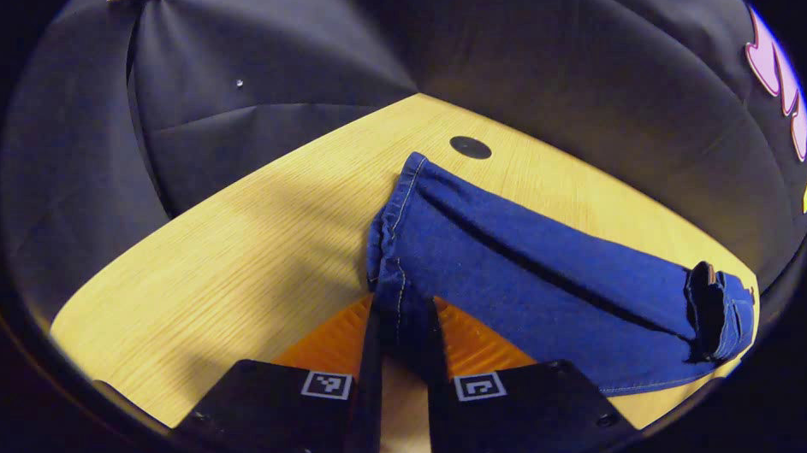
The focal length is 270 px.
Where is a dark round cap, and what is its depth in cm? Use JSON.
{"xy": [471, 148], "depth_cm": 31.6}
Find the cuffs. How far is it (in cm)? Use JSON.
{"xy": [395, 274], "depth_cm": 15.3}
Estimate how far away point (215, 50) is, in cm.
30.1
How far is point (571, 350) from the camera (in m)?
0.121
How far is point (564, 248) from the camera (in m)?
0.191
